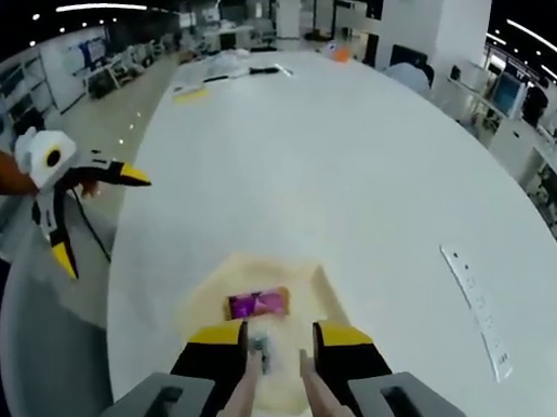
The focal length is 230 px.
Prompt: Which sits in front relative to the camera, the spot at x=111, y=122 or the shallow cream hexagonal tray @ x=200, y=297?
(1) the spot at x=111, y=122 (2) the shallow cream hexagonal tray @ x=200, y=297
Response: 2

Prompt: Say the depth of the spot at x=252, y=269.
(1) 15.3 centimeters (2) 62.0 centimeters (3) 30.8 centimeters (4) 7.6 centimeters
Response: 3

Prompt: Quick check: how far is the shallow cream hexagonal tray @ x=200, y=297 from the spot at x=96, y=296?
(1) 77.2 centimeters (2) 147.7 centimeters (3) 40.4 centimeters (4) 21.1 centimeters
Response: 4

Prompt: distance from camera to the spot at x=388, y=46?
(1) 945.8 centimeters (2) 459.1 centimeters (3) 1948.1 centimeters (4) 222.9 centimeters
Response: 4

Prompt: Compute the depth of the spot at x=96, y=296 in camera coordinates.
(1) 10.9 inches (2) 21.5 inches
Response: 1

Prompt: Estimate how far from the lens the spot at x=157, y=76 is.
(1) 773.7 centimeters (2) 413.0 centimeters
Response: 2

